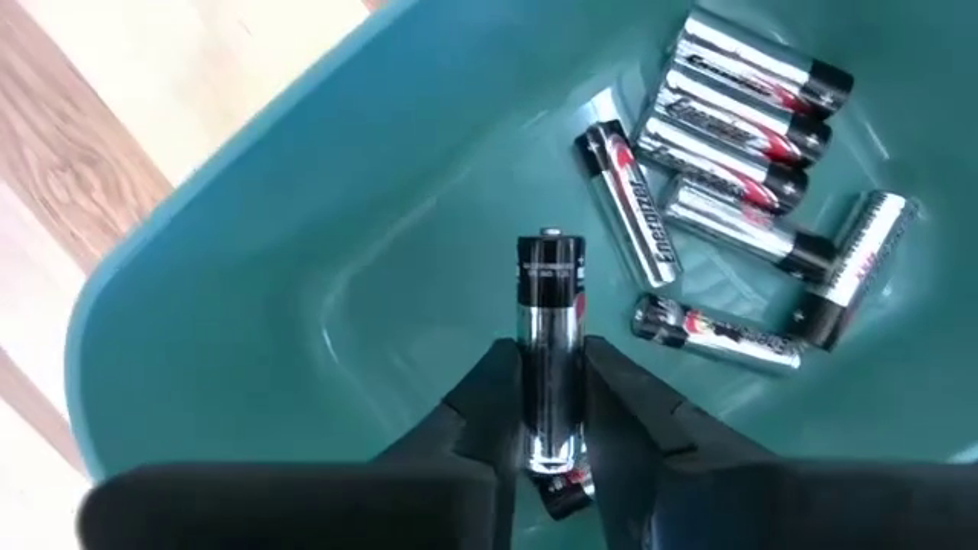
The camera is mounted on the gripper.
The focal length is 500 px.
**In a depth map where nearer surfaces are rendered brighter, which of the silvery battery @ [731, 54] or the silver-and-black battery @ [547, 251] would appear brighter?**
the silver-and-black battery

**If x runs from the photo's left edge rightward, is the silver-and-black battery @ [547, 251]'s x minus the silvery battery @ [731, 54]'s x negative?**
yes

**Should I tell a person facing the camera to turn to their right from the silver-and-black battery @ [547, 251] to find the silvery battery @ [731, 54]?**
no

